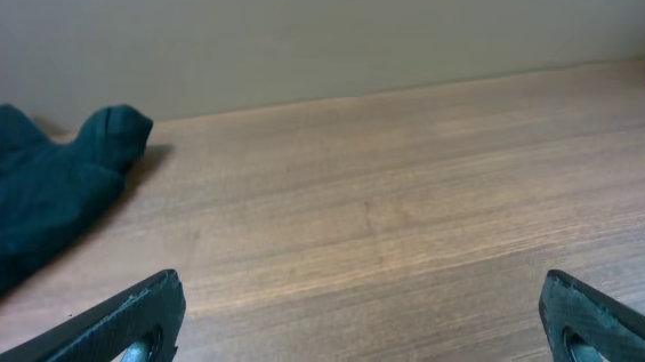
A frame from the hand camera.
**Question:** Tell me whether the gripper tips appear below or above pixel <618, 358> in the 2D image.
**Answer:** above

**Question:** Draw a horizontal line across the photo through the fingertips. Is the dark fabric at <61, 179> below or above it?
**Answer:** above

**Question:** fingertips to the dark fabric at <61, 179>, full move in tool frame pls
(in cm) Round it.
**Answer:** left: 30 cm, down: 11 cm, forward: 25 cm

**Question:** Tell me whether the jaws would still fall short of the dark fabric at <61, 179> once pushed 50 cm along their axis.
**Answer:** no

